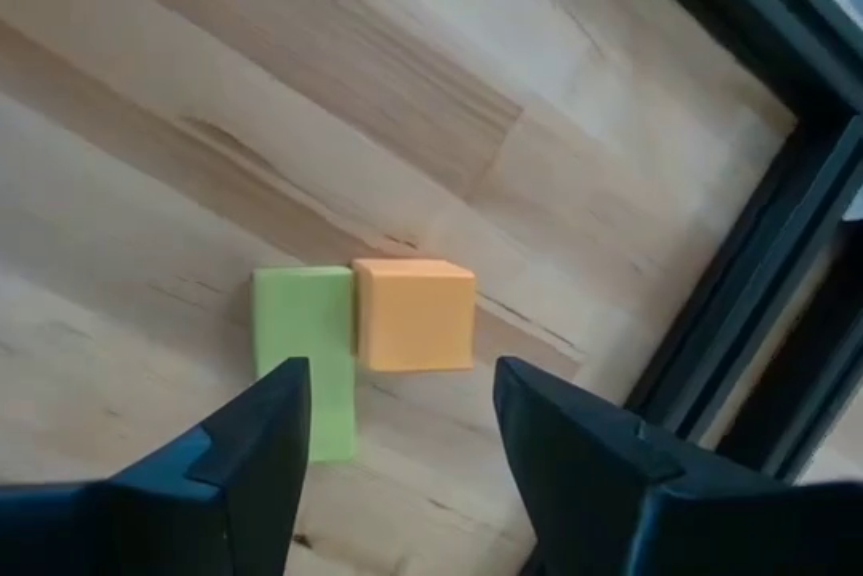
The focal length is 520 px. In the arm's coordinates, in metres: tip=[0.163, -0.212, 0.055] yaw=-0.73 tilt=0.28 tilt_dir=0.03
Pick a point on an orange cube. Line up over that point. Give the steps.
Orange cube: pixel (414, 314)
Going straight down, the gripper lands at: (372, 333)
Error right in the picture ≈ 0.013 m
Error up in the picture ≈ 0.005 m
Picture right, in the arm's axes = (cos(yaw), sin(yaw)) = (cos(-0.73), sin(-0.73)) = (0.745, -0.667)
Picture up, in the arm's axes = (-sin(yaw), cos(yaw)) = (0.667, 0.745)
Move = error right × picture right + error up × picture up = 0.013 × (0.745, -0.667) + 0.005 × (0.667, 0.745) = (0.013, -0.005) m
Goal = tip + move = (0.163, -0.212) + (0.013, -0.005) = (0.176, -0.217) m
Length of the move = √(0.013² + (-0.005)²) = 0.014 m
Already lined up (within 0.02 m)? 0.014 < 0.02, so yes
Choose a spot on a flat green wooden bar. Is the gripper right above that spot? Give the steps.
Flat green wooden bar: pixel (306, 316)
Going straight down, the gripper lands at: (372, 333)
Error right in the picture ≈ -0.017 m
Error up in the picture ≈ 0.002 m
Picture right, in the arm's axes = (cos(yaw), sin(yaw)) = (cos(-0.73), sin(-0.73)) = (0.745, -0.667)
Picture up, in the arm's axes = (-sin(yaw), cos(yaw)) = (0.667, 0.745)
Move = error right × picture right + error up × picture up = -0.017 × (0.745, -0.667) + 0.002 × (0.667, 0.745) = (-0.011, 0.013) m
Goal = tip + move = (0.163, -0.212) + (-0.011, 0.013) = (0.152, -0.199) m
Length of the move = √((-0.011)² + 0.013²) = 0.017 m
Lined up (within 0.02 m)? 0.017 < 0.02, so yes
